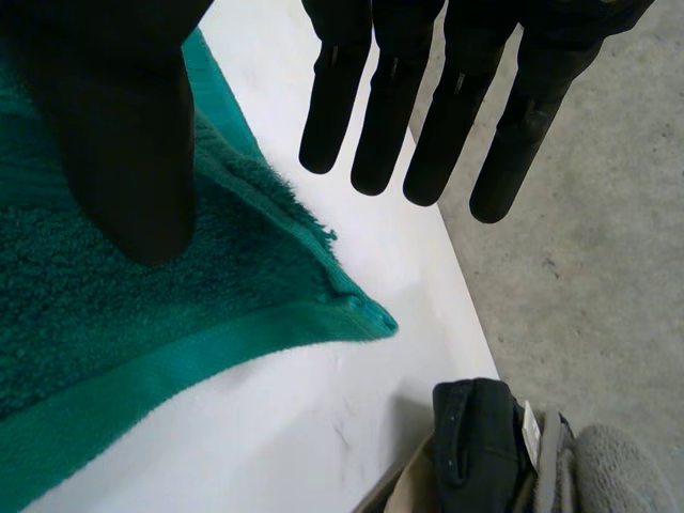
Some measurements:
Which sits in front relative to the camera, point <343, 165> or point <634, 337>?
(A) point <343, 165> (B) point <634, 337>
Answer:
(A) point <343, 165>
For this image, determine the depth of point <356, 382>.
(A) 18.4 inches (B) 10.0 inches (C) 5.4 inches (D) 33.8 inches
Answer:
(B) 10.0 inches
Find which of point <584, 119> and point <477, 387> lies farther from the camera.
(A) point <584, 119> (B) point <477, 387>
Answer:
(A) point <584, 119>
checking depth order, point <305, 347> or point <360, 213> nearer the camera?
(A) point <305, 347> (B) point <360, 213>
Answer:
(A) point <305, 347>
